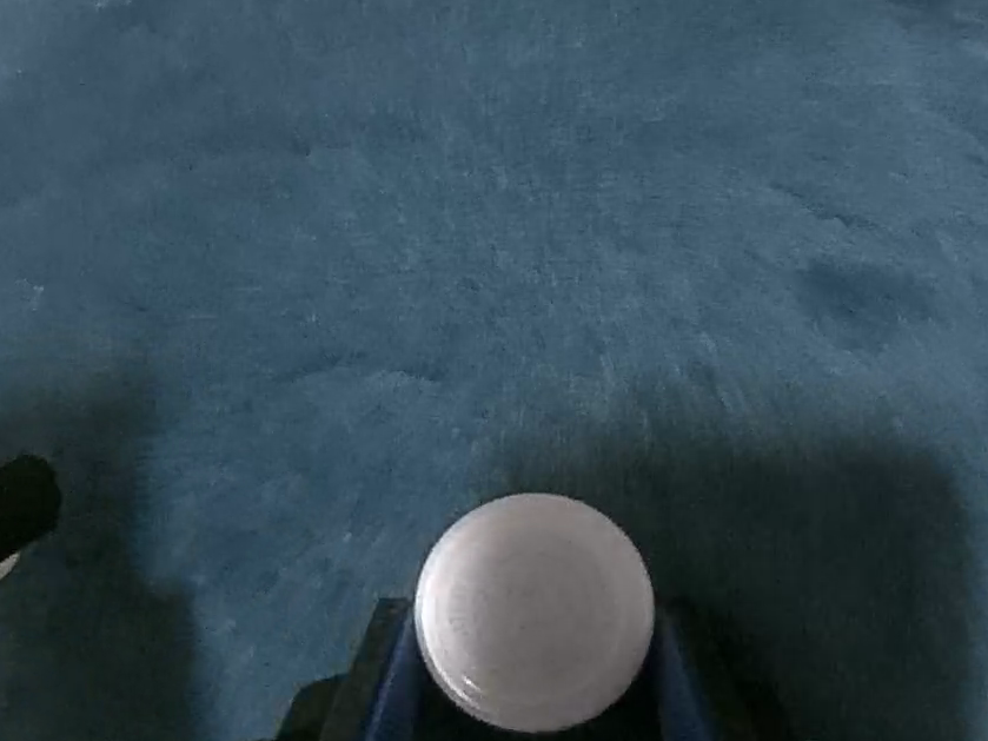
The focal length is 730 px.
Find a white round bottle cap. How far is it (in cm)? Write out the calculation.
Pixel: (534, 607)
Endpoints: (415, 613), (654, 613)
Size in pixels = 654 - 415 = 239 px
Actual size ≈ 3.8 cm
Depth = focal length × actual size / size in pixels = 730 × 3.8 / 239 = 11.6 cm
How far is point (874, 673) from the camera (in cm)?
13.1
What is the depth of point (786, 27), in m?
0.174
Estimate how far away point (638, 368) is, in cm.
15.5
